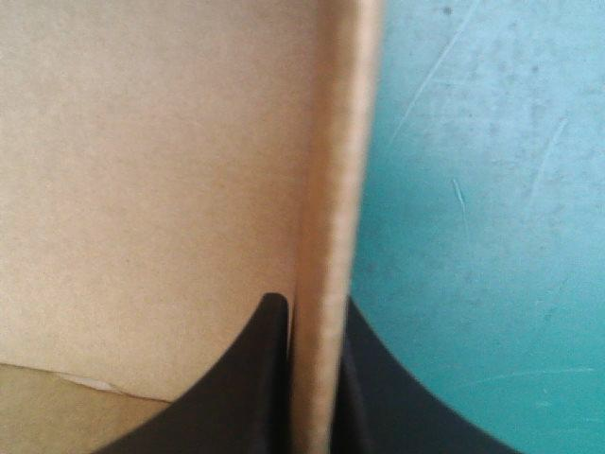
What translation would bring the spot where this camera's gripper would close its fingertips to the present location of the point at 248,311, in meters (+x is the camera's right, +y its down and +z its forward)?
(-0.021, 0.007, 0.049)

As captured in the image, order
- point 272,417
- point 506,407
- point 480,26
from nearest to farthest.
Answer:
point 272,417
point 480,26
point 506,407

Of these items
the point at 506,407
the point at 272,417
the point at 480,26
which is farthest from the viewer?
the point at 506,407

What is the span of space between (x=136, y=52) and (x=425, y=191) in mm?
103

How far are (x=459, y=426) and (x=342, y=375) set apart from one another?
0.078 feet

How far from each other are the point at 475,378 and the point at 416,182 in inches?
3.06

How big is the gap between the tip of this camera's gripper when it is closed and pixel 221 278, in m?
0.056

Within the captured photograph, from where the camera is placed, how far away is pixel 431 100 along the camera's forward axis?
0.146m

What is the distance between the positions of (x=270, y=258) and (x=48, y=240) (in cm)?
8.2

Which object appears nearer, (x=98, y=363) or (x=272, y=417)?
(x=272, y=417)

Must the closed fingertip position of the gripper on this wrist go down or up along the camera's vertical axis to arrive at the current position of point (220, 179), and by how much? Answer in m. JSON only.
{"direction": "up", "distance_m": 0.041}

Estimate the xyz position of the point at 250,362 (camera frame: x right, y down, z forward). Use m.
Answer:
(-0.009, 0.029, 0.085)

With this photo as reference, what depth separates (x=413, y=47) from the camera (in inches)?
5.58

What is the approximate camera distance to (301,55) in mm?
144

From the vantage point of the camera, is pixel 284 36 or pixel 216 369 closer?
pixel 216 369

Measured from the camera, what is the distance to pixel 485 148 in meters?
0.148

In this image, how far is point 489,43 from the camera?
0.139 m

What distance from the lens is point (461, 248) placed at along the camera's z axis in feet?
0.520

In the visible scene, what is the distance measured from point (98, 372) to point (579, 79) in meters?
0.198

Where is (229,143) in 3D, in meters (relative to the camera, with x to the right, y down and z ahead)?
(-0.024, -0.020, 0.155)

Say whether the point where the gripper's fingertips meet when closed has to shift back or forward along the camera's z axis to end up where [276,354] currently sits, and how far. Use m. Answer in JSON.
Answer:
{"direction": "back", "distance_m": 0.032}

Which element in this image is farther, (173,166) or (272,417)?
(173,166)

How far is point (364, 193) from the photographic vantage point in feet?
0.514

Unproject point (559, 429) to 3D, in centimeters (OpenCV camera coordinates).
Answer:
(9.5, 8.3, 17.4)

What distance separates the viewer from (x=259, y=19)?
14.3 centimetres

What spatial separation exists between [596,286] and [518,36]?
86 millimetres

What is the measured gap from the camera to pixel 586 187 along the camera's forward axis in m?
0.148
